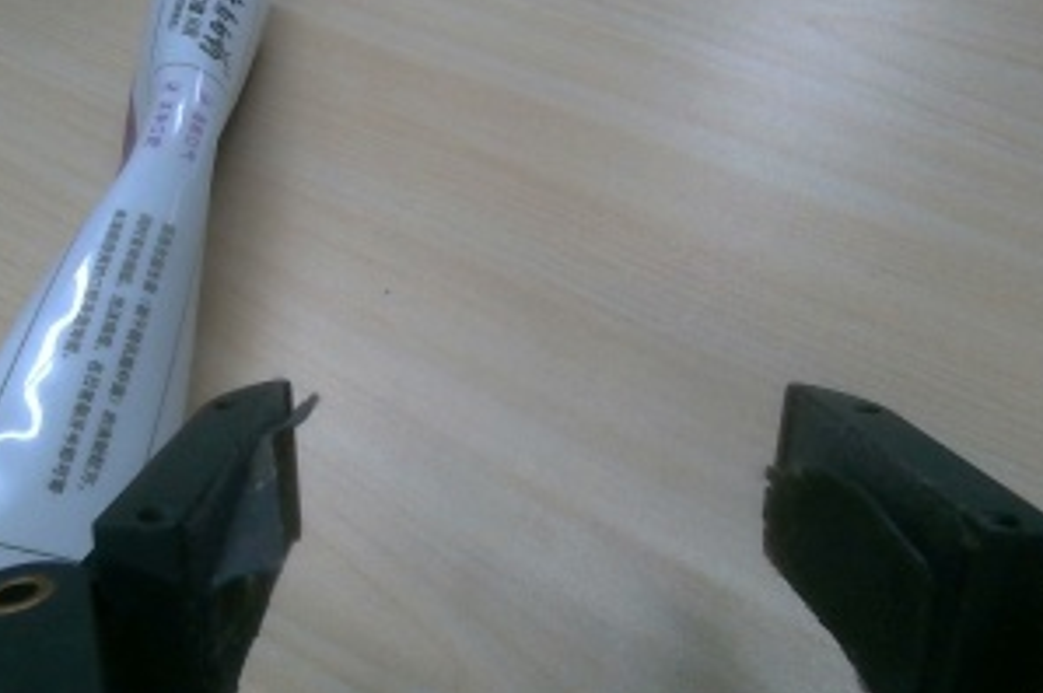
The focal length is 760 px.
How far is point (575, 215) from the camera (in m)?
0.175
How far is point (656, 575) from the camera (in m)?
0.132
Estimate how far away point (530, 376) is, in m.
0.154
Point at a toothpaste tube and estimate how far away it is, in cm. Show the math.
Pixel: (75, 407)
Edges: (27, 308), (185, 391)
Size in pixels = √((185 - 27)² + (391 - 308)²) = 178 px
Physical size ≈ 2.9 cm
Depth = focal length · physical size / size in pixels = 760 · 2.9 / 178 = 12.4 cm
